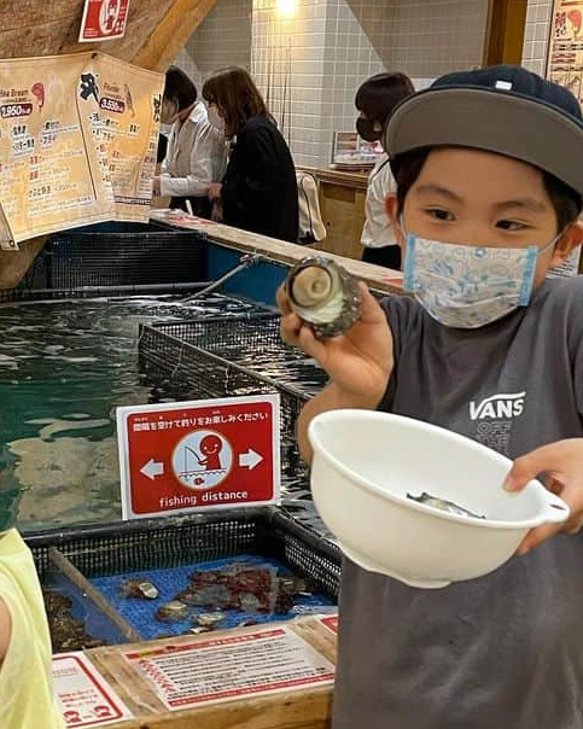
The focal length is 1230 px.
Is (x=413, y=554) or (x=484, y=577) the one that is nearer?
(x=413, y=554)

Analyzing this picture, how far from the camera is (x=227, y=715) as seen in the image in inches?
58.7

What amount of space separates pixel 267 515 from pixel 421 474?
1447 millimetres

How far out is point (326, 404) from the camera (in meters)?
1.49

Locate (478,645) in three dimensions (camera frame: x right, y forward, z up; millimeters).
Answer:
(208, 1373, -314)

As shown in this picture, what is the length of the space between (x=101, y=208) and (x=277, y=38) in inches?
315

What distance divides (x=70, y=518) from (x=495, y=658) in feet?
6.15

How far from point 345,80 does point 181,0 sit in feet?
20.6

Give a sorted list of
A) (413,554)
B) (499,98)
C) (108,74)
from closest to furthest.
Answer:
(413,554), (499,98), (108,74)

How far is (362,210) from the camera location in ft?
33.5

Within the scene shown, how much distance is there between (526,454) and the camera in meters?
1.29

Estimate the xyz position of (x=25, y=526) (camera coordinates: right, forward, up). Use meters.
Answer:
(-0.63, 2.83, -0.38)

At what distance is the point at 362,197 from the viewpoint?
1023 cm

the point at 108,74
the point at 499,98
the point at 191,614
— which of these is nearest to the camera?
the point at 499,98

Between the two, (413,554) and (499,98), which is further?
(499,98)

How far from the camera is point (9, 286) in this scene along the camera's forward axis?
6082 millimetres

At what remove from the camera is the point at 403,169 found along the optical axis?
4.79ft

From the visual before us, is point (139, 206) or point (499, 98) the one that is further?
point (139, 206)

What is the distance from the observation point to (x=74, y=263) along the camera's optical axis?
662 centimetres

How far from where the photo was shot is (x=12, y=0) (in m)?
4.16

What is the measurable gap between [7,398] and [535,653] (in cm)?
313

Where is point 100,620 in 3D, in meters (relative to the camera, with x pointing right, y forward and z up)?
(-0.36, 2.25, -0.48)

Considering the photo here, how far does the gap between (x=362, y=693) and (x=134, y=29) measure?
4179 millimetres
